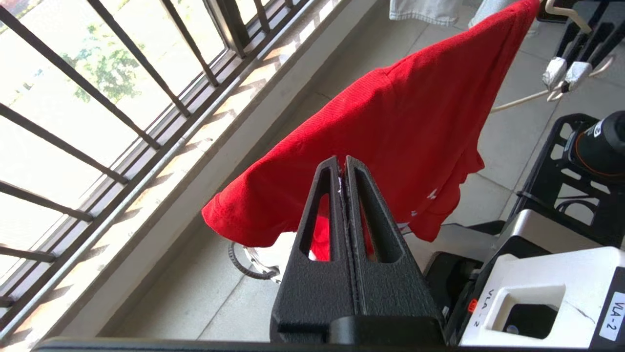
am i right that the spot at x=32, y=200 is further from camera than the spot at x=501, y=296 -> yep
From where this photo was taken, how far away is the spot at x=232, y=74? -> 40.4 inches
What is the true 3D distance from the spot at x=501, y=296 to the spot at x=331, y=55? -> 45.7 inches
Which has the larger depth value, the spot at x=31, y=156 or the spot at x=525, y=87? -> the spot at x=525, y=87
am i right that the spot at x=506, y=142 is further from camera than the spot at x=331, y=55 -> nope
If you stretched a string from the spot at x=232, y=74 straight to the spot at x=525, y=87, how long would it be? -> 44.8 inches
